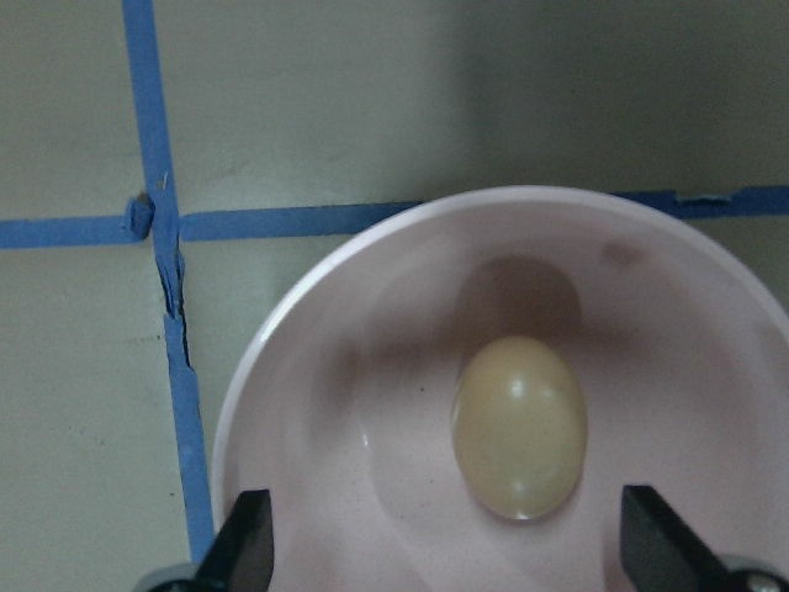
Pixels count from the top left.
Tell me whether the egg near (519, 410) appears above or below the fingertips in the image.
In the image, the egg near (519, 410) is above the fingertips.
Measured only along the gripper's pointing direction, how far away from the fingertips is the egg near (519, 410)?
Approximately 1.2 cm.
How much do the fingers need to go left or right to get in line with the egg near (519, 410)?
2.4 cm right, roughly.
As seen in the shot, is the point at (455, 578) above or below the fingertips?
In the shot, the point at (455, 578) is below the fingertips.
